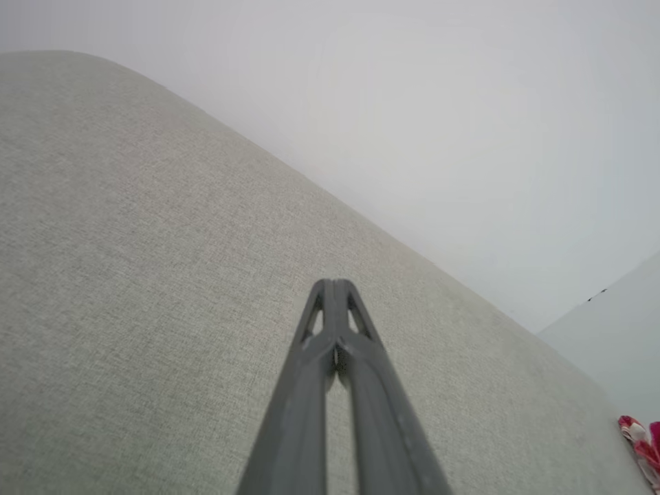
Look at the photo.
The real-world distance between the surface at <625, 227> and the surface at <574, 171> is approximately 192 mm.
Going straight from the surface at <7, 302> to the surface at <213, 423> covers 120 mm.
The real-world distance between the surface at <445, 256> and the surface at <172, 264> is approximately 602 mm.
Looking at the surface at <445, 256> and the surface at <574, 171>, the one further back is the surface at <445, 256>.
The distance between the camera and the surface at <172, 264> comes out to 230 mm.
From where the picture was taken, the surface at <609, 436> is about 450 mm away.
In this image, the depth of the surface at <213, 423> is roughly 183 mm.
